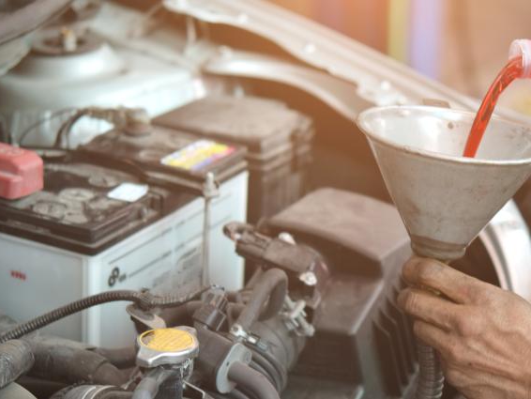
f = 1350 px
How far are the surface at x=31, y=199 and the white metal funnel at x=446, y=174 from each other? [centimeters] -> About 40.4 cm.
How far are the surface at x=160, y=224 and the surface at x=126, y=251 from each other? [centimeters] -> About 5.5 cm.
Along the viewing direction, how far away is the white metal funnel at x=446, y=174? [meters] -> Maybe 1.016 m.
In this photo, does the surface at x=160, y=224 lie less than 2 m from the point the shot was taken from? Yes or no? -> yes
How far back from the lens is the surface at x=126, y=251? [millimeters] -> It's 1214 mm away.
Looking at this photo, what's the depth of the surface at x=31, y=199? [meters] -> It's roughly 1.199 m from the lens.
